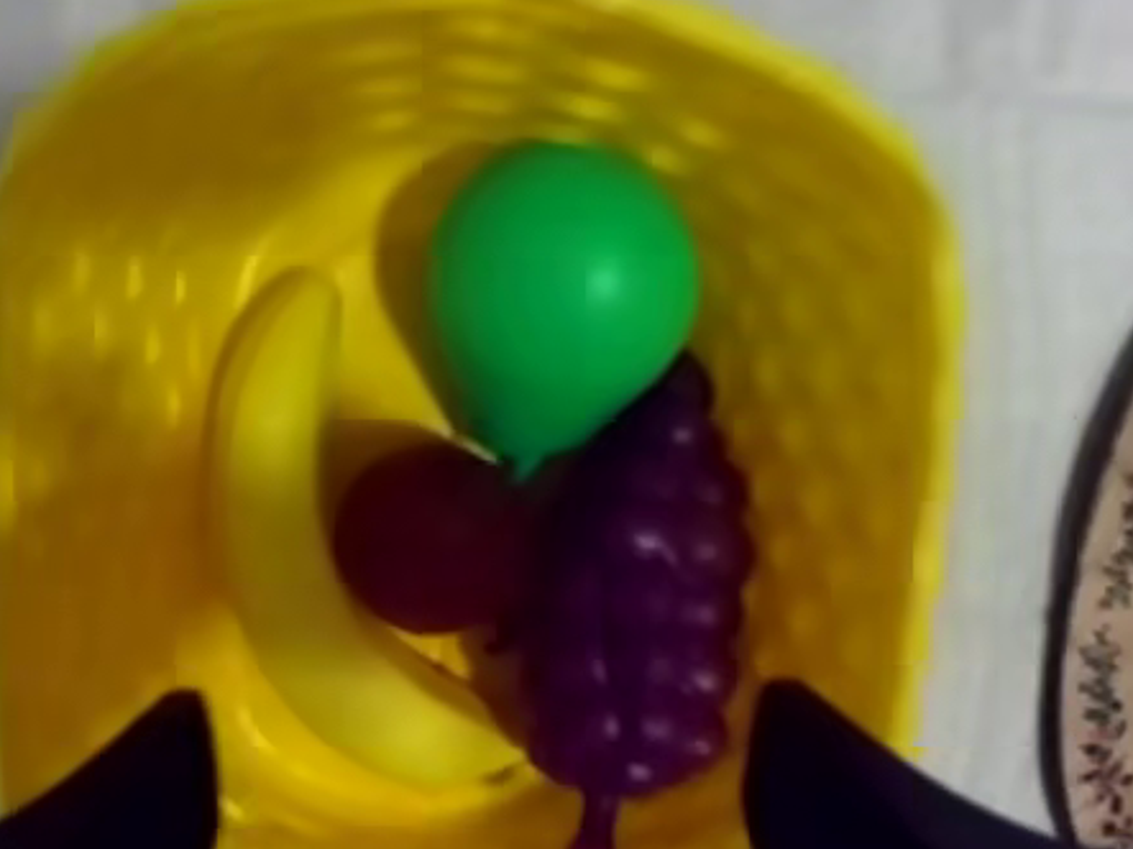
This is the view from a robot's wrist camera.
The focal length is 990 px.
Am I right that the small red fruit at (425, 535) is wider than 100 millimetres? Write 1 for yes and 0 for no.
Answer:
0
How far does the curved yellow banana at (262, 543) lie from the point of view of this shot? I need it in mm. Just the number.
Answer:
251
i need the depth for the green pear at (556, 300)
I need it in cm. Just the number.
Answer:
21.8
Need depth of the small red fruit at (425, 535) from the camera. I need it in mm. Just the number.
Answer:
242
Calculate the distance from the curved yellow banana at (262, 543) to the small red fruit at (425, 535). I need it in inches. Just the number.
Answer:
1.7
